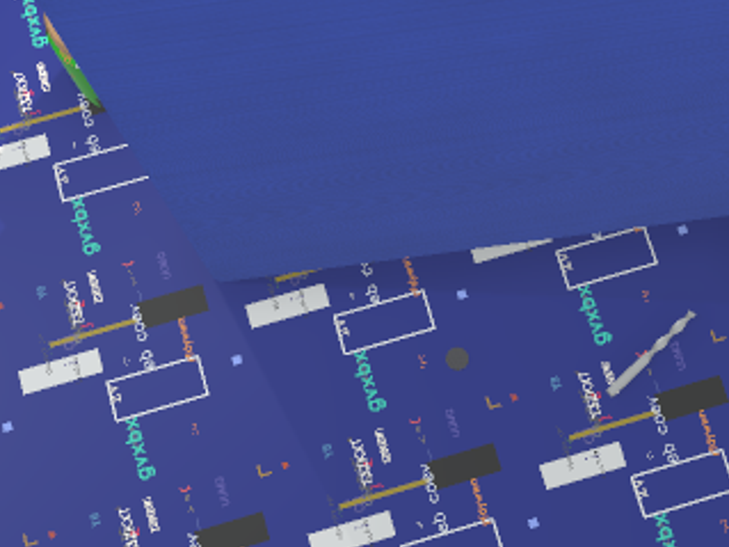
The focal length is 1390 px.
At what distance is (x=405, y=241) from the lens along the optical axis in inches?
42.44

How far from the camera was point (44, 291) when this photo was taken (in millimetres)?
1137

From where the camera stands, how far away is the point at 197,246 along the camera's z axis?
101.0 cm

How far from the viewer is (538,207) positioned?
1.026 metres

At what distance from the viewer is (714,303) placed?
111.9 centimetres

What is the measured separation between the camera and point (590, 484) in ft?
3.581

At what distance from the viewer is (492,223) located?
1.056 m

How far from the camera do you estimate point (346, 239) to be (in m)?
1.047

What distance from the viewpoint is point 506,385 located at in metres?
1.110
